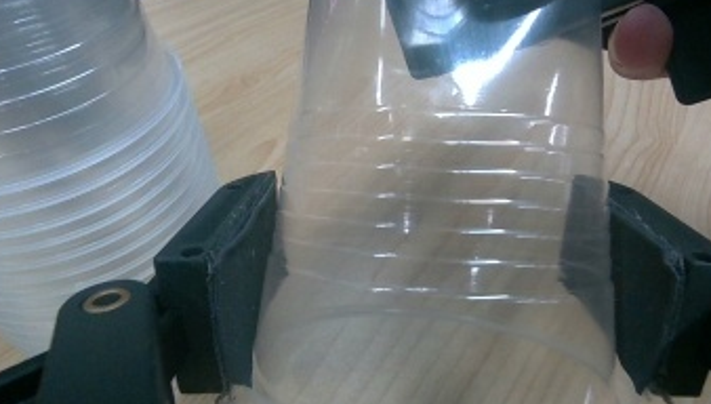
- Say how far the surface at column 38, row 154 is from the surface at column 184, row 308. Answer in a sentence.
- My estimate is 1.8 inches.
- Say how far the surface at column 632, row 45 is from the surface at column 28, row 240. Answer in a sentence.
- My estimate is 6.0 inches.
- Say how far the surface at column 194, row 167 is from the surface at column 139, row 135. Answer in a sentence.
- My estimate is 0.7 inches.
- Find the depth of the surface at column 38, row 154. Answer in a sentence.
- It's roughly 3.6 inches from the lens.
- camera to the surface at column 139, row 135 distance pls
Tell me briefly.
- Maybe 4.0 inches.
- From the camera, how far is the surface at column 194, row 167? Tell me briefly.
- Roughly 4.7 inches.
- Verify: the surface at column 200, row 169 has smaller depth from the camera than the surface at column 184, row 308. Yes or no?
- No
